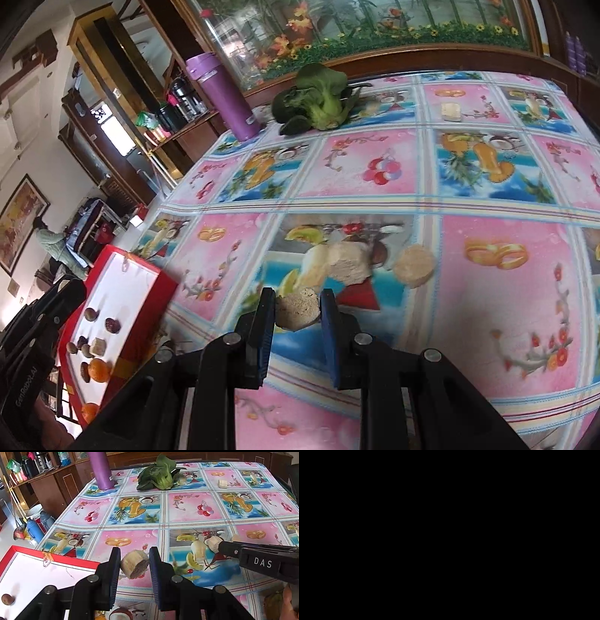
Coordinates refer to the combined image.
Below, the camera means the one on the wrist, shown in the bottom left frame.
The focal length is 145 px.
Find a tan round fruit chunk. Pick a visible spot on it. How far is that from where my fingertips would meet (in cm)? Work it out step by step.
Where the fingertips would meet: pixel (133, 553), depth ≈ 13.1 cm
Tan round fruit chunk: pixel (135, 562), depth ≈ 10.3 cm
Ahead = object depth - fingertip depth = 10.3 - 13.1 = -2.8 cm
Right of the fingertips ≈ 0.2 cm
Down from the fingertips ≈ 0.0 cm
Total distance = sqrt(ahead^2 + right^2 + down^2) = sqrt((-2.8)^2 + 0.2^2 + 0.0^2) = 2.8 cm
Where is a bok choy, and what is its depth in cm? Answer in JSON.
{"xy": [159, 473], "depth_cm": 38.3}
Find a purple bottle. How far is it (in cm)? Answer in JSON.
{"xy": [99, 460], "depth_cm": 45.2}
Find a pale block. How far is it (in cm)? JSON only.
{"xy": [222, 483], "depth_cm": 36.3}
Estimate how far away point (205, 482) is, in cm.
42.2
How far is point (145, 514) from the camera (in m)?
0.343
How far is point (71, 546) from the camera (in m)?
0.300
